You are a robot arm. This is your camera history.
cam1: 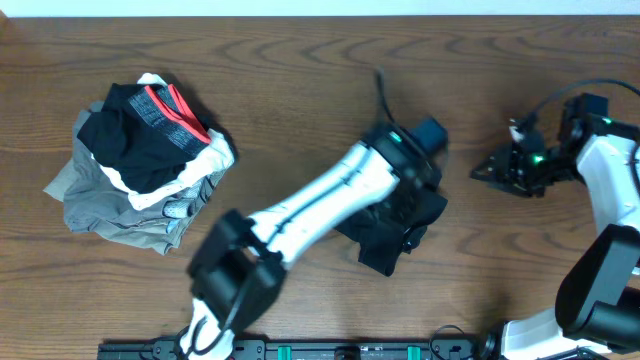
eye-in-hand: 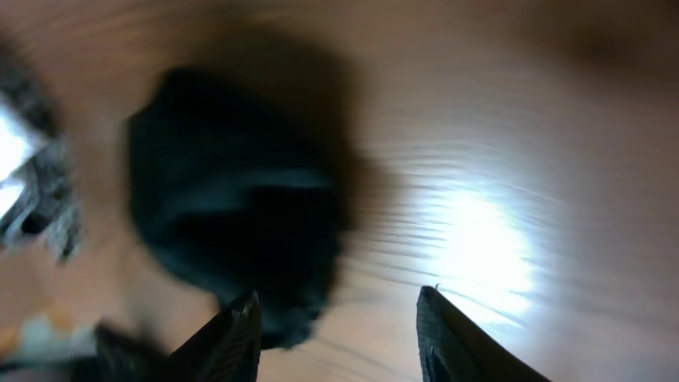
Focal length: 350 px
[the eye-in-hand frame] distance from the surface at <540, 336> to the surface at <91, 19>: 42.4 cm
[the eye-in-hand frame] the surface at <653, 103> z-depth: 12.1 cm
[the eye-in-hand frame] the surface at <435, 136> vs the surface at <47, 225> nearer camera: the surface at <435, 136>
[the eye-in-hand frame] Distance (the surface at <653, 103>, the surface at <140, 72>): 34.1 cm
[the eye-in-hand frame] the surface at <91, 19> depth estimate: 31.2 cm
